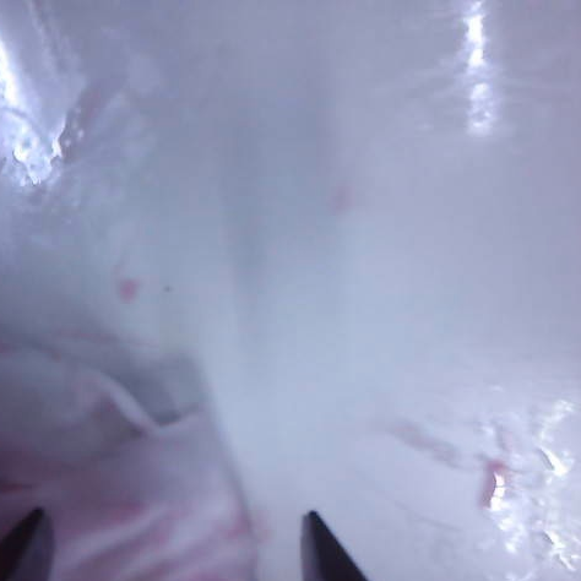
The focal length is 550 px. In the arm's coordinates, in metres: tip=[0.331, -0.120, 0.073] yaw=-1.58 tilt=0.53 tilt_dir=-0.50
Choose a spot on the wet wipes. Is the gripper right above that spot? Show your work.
Wet wipes: at (60, 466)
Spot straight below the gripper: (139, 431)
Gap right in the picture ≈ -0.020 m
Gap up in the picture ≈ -0.007 m
Picture right, in the arm's axes = (cos(yaw), sin(yaw)) = (cos(-1.58), sin(-1.58)) = (-0.009, -1.000)
Picture up, in the arm's axes = (-sin(yaw), cos(yaw)) = (1.000, -0.009)
Move = gap right × picture right + gap up × picture up = -0.020 × (-0.009, -1.000) + (-0.007) × (1.000, -0.009) = (-0.007, 0.020) m
Goal = tip + move = (0.331, -0.120) + (-0.007, 0.020) = (0.324, -0.100) m
Distance to move = √((-0.007)² + 0.020²) = 0.021 m
Lined up (within 0.02 m)? 0.021 ≥ 0.02, so no
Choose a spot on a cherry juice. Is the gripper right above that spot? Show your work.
Cherry juice: at (126, 291)
Spot straight below the gripper: (139, 431)
Gap right in the picture ≈ -0.004 m
Gap up in the picture ≈ 0.037 m
Picture right, in the arm's axes = (cos(yaw), sin(yaw)) = (cos(-1.58), sin(-1.58)) = (-0.009, -1.000)
Picture up, in the arm's axes = (-sin(yaw), cos(yaw)) = (1.000, -0.009)
Move = gap right × picture right + gap up × picture up = -0.004 × (-0.009, -1.000) + 0.037 × (1.000, -0.009) = (0.037, 0.004) m
Goal = tip + move = (0.331, -0.120) + (0.037, 0.004) = (0.368, -0.116) m
Distance to move = √(0.037² + 0.004²) = 0.037 m
Lined up (within 0.02 m)? 0.037 ≥ 0.02, so no
